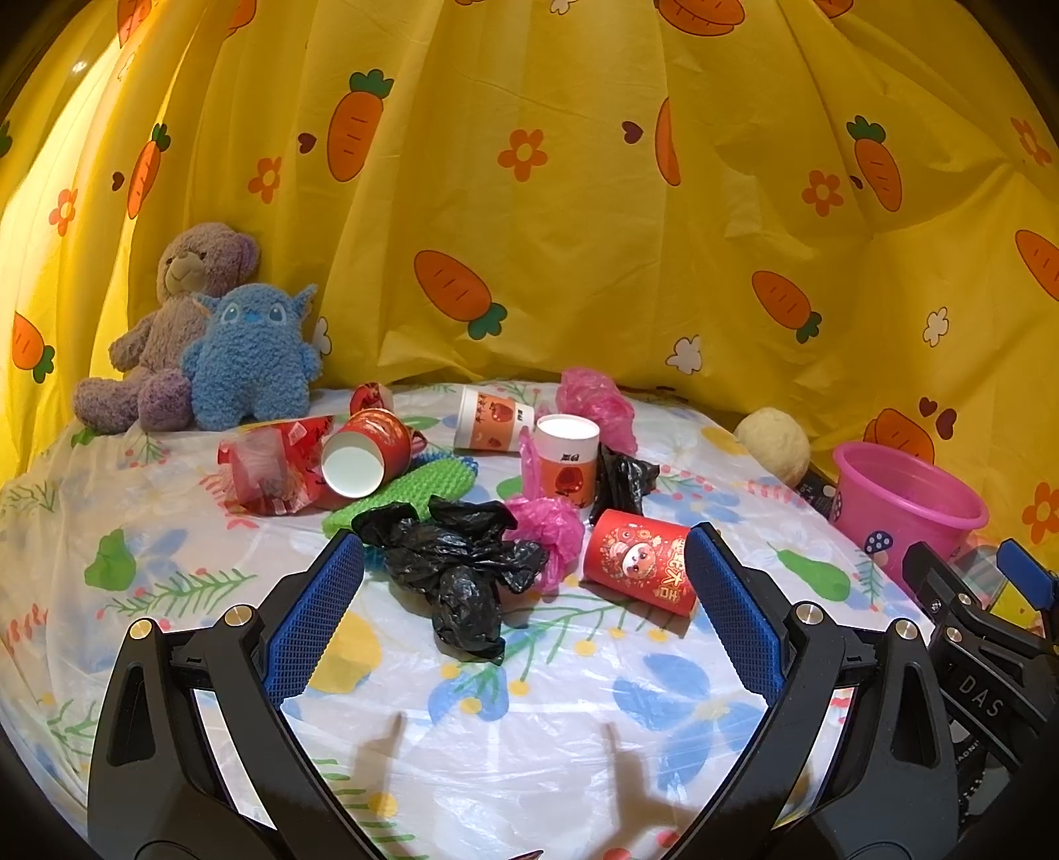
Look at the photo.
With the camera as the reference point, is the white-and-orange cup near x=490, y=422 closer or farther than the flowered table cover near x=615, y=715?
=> Farther
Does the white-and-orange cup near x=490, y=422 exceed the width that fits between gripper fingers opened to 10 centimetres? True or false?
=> False
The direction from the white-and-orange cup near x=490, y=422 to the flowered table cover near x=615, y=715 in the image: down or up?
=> Down
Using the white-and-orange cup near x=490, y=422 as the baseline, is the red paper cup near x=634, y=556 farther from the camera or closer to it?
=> Closer
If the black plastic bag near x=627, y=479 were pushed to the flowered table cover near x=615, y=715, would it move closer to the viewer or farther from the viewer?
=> Closer
